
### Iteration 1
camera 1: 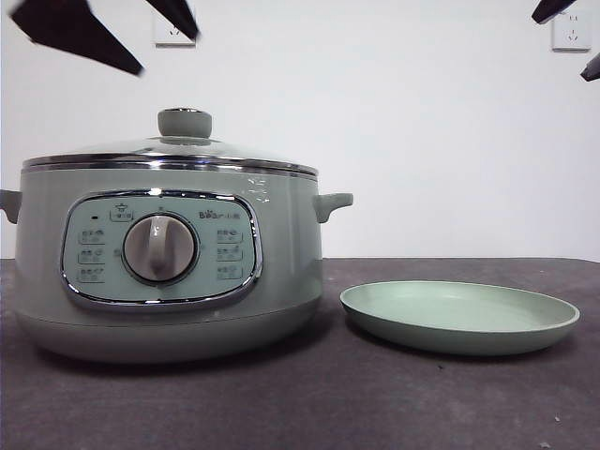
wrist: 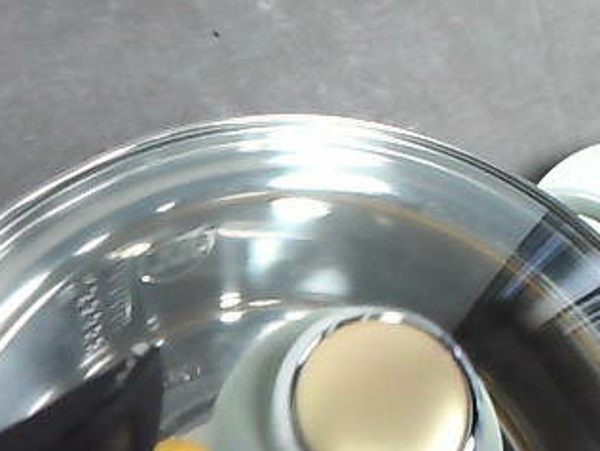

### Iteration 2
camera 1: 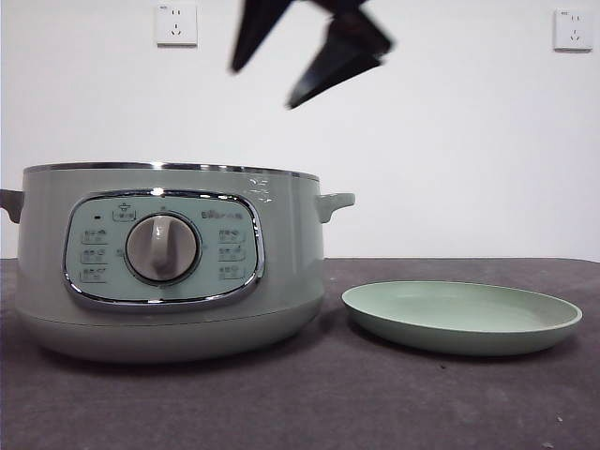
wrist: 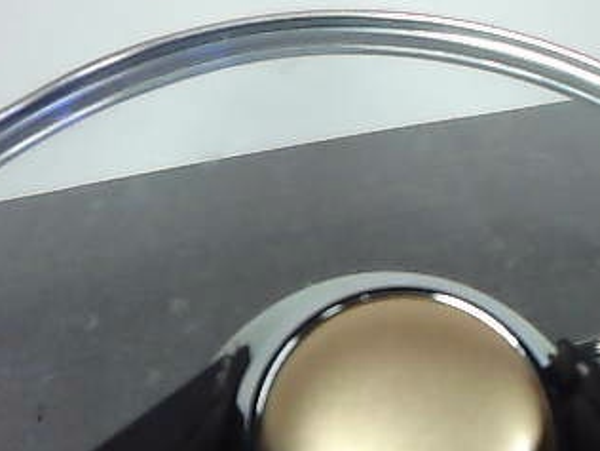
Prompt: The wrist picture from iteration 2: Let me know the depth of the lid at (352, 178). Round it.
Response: 31 inches

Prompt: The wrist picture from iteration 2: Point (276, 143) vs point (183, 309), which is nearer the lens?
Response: point (183, 309)

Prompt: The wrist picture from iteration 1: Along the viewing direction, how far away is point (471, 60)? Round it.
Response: 20 inches

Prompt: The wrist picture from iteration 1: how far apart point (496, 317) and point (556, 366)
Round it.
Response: 1 inch

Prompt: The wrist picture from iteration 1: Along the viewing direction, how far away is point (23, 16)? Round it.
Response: 19 inches

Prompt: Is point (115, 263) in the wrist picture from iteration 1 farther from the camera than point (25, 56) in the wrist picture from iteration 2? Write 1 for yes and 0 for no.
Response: 0

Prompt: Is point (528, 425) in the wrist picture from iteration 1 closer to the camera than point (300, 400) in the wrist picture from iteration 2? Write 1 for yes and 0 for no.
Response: 0

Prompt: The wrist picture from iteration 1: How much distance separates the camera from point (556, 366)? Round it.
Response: 11 inches

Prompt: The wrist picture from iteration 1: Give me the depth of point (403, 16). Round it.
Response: 21 inches

